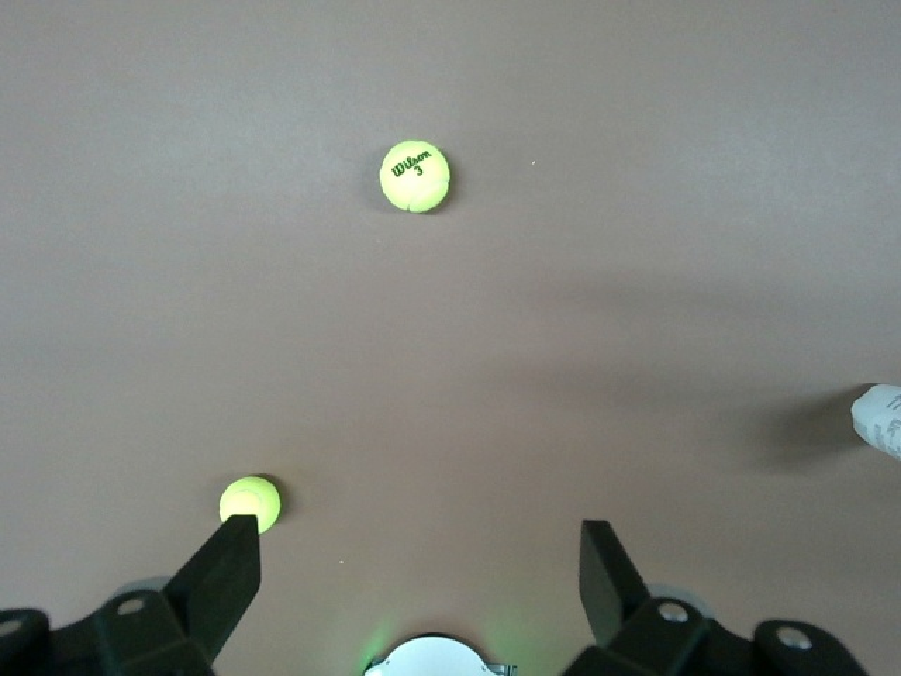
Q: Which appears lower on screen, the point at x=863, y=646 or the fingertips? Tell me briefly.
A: The point at x=863, y=646 is lower in the picture.
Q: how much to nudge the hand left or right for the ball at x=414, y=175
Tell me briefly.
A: About 1.1 inches to the left, I think.
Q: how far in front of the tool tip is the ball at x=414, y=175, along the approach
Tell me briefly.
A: About 14.6 inches.
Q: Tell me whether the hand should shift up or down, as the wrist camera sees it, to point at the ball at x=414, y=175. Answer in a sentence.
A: Go up.
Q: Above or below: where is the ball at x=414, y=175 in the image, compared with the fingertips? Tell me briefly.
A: In the image, the ball at x=414, y=175 is above the fingertips.
